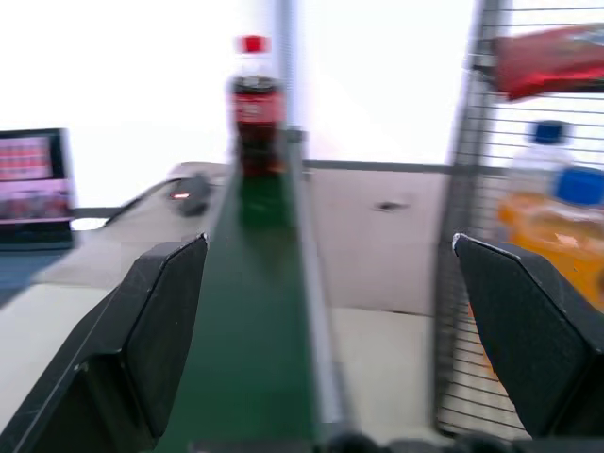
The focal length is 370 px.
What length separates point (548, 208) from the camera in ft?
0.737

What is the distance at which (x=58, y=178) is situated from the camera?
0.747 m

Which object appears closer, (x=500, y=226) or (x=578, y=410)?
(x=578, y=410)

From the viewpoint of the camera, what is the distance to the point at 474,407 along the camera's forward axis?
0.852 feet

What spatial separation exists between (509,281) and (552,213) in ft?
0.595

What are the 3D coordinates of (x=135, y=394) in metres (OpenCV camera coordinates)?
(-0.028, 0.028, 0.062)

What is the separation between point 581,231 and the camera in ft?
0.712

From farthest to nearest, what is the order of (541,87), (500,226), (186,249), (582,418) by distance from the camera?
(500,226) → (541,87) → (186,249) → (582,418)

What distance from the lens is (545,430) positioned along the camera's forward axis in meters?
0.067

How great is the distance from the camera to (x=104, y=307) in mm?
66

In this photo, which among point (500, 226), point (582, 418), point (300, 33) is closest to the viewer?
point (582, 418)

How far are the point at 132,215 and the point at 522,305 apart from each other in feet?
1.881

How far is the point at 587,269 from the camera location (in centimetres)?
21.9

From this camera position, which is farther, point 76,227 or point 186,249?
point 76,227

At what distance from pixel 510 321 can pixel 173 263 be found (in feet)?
0.237

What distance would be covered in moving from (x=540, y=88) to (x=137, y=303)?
234 mm

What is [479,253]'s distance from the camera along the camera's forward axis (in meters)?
0.092

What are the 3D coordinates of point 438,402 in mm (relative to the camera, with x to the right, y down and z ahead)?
(98, 125, 263)

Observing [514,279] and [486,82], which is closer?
[514,279]

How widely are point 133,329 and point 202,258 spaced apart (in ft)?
0.129

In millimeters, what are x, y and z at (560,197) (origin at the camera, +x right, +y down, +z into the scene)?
(153, -17, 217)

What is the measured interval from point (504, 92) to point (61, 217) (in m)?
0.818

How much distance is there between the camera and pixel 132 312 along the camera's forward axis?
0.065m
